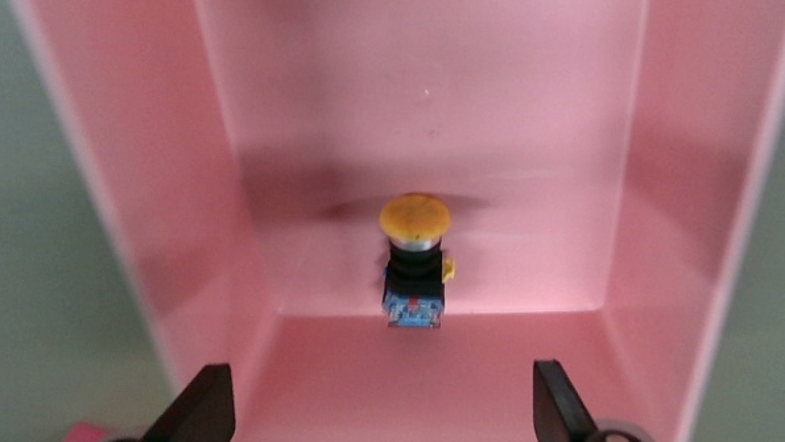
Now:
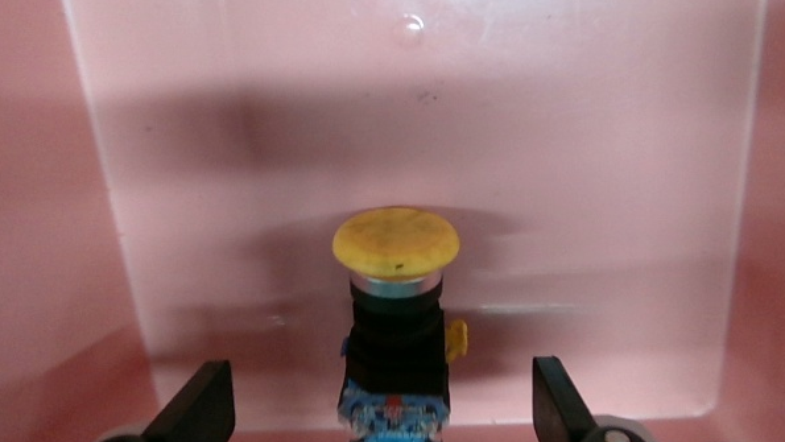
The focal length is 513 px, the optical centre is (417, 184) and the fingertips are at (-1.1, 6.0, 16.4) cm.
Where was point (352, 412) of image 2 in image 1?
[390, 307]
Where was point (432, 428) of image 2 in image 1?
[434, 316]
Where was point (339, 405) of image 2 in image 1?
[382, 304]
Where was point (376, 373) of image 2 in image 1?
[403, 287]
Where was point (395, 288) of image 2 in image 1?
[414, 246]
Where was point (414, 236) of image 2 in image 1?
[425, 217]
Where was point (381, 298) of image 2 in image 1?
[407, 251]
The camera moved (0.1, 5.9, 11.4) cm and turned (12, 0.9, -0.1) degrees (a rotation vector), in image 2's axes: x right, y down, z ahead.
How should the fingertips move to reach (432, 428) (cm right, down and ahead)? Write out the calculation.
Same point in image 1: (434, 316)
Lens distortion: small, but the point shifts too little to triangulate reliably
Depth ≈ 15.9 cm
Right of the camera = (x - centre x) · depth / focal length = (432 - 417) · 15.9 / 513 = 0.5 cm
Down from the camera = (y - centre y) · depth / focal length = (428 - 184) · 15.9 / 513 = 7.6 cm
Offset = (right, down, depth) - fingertips = (0.5, 7.6, 15.9) - (-1.1, 6.0, 16.4) = (1.6, 1.6, -0.5) cm
Would closing now pinch that exact spot? maybe
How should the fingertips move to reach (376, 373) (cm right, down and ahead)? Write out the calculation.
Same point in image 1: (403, 287)
Lens distortion: small, but the point shifts too little to triangulate reliably
Depth ≈ 15.8 cm
Right of the camera = (x - centre x) · depth / focal length = (376 - 417) · 15.8 / 513 = -1.3 cm
Down from the camera = (y - centre y) · depth / focal length = (373 - 184) · 15.8 / 513 = 5.8 cm
Offset = (right, down, depth) - fingertips = (-1.3, 5.8, 15.8) - (-1.1, 6.0, 16.4) = (-0.2, -0.2, -0.6) cm
Would closing now pinch that exact spot? yes
